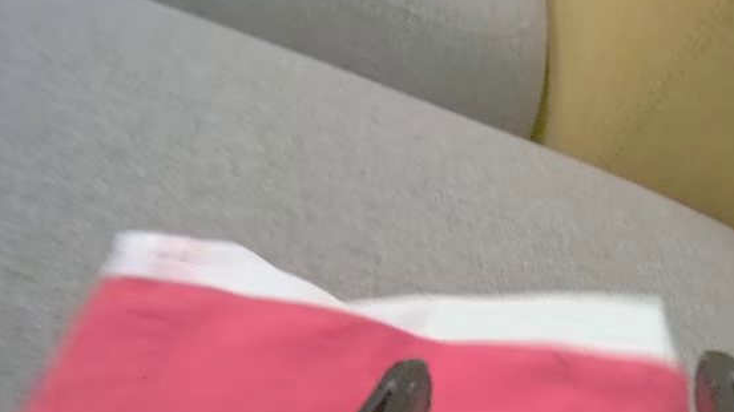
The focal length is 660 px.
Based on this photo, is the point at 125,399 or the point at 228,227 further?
the point at 228,227

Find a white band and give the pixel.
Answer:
(517, 320)

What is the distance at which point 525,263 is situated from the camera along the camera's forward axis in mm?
262

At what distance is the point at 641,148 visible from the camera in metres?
0.419

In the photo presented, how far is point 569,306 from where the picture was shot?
0.249 metres

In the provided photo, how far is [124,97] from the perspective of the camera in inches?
10.14

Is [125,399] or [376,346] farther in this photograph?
[376,346]

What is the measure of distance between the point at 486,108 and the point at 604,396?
0.942 feet

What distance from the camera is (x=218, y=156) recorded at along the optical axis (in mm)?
250

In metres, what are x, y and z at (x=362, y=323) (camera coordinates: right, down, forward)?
(-0.002, 0.037, 0.214)

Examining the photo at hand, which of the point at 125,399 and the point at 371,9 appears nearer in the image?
the point at 125,399

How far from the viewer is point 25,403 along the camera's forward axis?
172mm

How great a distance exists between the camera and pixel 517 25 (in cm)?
47.6

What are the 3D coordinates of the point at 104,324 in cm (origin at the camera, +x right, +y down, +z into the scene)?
(-6.7, 3.2, 19.2)

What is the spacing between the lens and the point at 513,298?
0.244m

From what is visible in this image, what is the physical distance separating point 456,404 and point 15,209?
13.3 centimetres

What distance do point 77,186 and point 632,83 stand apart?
0.323 meters

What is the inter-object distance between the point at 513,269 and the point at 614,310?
4.7 cm
